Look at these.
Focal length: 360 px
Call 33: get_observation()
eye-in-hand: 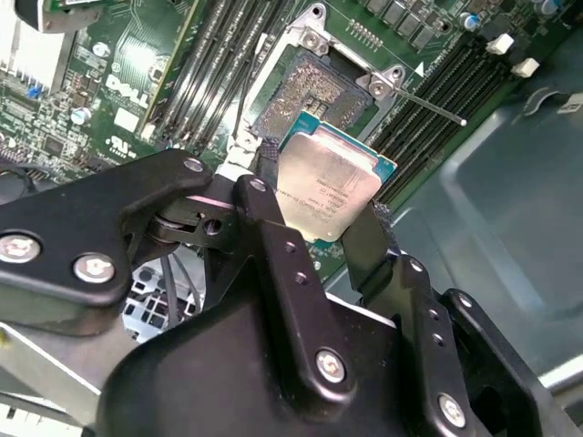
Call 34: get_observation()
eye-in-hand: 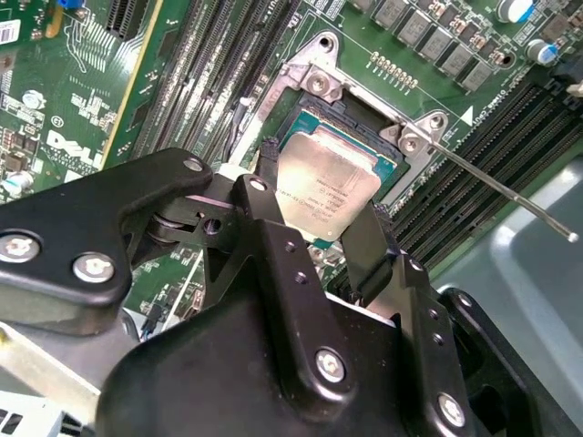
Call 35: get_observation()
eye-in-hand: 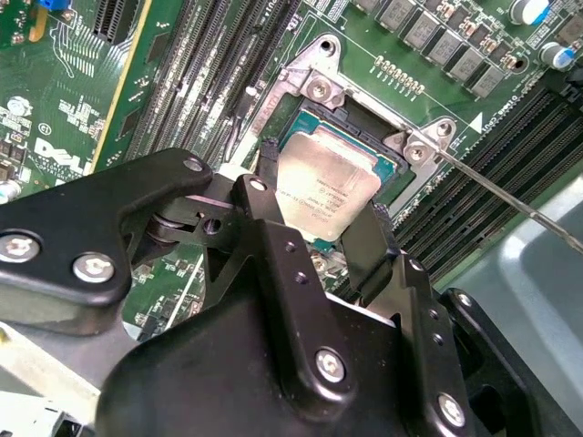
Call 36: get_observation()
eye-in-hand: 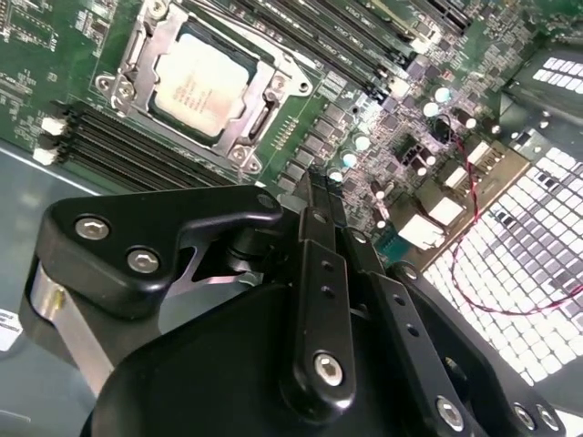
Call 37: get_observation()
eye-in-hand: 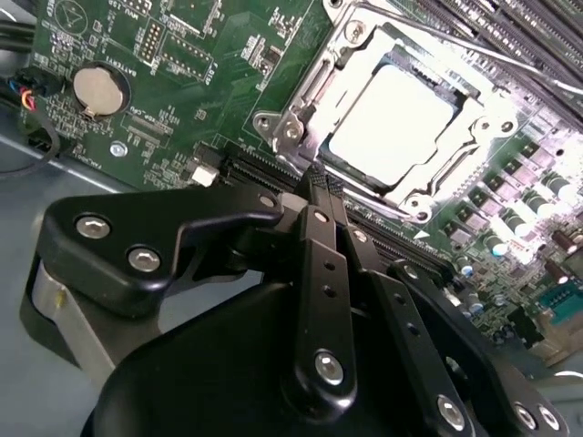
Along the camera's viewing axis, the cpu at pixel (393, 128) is 6.1 inches out.
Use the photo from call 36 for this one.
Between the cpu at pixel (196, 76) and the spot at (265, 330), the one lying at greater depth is the cpu at pixel (196, 76).
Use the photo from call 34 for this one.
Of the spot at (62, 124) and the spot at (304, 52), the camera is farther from the spot at (62, 124).
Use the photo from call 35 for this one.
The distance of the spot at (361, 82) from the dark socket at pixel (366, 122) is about 0.6 inches.
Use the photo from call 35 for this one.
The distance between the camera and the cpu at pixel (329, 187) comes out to 5.7 inches.
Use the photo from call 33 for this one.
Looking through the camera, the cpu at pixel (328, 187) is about 5.7 inches away.
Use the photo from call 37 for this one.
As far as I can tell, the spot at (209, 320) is 2.8 inches from the camera.
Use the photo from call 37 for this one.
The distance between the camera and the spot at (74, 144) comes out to 6.6 inches.
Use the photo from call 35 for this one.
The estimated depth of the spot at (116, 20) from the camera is 4.6 inches.
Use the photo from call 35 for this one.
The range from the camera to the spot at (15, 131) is 5.9 inches.
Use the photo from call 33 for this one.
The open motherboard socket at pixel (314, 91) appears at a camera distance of 8.3 inches.
